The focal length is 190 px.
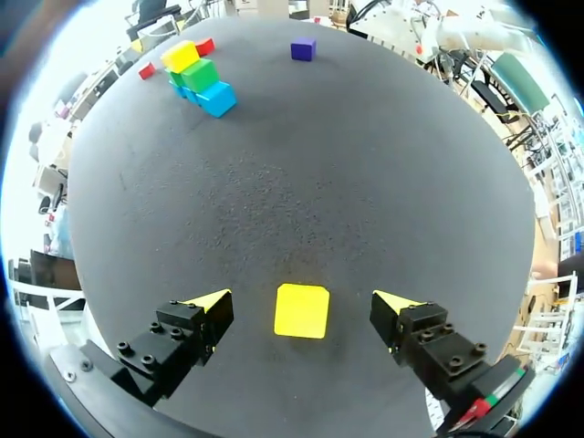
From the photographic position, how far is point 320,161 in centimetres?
16.2

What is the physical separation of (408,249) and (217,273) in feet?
0.518

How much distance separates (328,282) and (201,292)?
0.340 ft

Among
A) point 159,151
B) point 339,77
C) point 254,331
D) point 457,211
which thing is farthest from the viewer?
point 339,77

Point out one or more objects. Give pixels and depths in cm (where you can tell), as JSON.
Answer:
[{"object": "loose yellow cube", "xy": [303, 310], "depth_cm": 10.7}, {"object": "purple cube", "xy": [305, 48]}]

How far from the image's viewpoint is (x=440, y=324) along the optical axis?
60 millimetres

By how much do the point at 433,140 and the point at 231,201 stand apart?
0.752ft

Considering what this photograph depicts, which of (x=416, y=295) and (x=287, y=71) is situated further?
(x=287, y=71)

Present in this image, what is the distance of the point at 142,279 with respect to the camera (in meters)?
0.137

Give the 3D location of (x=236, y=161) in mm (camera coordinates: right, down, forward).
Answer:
(-59, -56, 164)

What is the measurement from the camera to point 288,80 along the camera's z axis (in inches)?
7.62

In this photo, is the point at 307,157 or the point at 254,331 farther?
the point at 307,157

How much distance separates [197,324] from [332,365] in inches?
4.49

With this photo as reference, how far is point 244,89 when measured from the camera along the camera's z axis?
0.627 feet

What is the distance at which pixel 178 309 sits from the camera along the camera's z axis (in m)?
0.066

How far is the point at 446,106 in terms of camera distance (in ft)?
0.623

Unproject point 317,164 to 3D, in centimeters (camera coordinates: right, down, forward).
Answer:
(1.4, -5.1, 16.2)

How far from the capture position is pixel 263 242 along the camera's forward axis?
0.146 m
